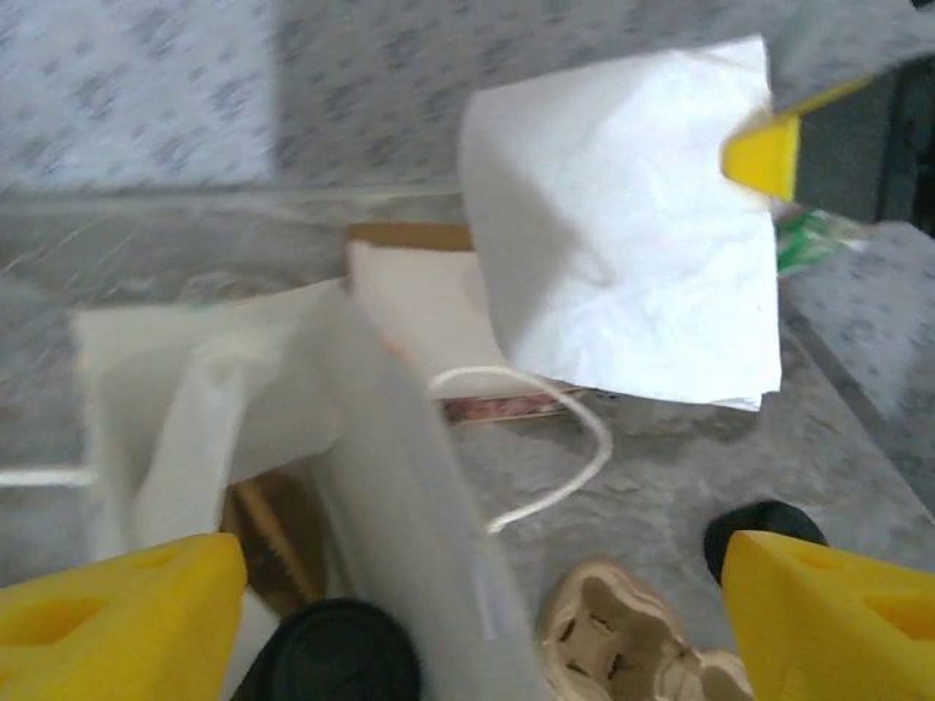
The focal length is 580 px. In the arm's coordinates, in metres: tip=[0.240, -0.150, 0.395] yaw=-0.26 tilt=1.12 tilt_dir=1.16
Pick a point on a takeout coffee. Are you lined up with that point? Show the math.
Takeout coffee: at (332, 654)
Spot straight below the gripper: below the picture
Error right in the picture ≈ -0.005 m
Error up in the picture ≈ 0.024 m
Picture right, in the arm's axes = (cos(yaw), sin(yaw)) = (cos(-0.26), sin(-0.26)) = (0.966, -0.257)
Picture up, in the arm's axes = (-sin(yaw), cos(yaw)) = (0.257, 0.966)
Move = error right · picture right + error up · picture up = -0.005 · (0.966, -0.257) + 0.024 · (0.257, 0.966) = (0.001, 0.024) m
New position = tip + move = (0.240, -0.150) + (0.001, 0.024) = (0.241, -0.126) m
Length of the move = √(0.001² + 0.024²) = 0.024 m
Lined up (within 0.02 m)? 0.024 ≥ 0.02, so no
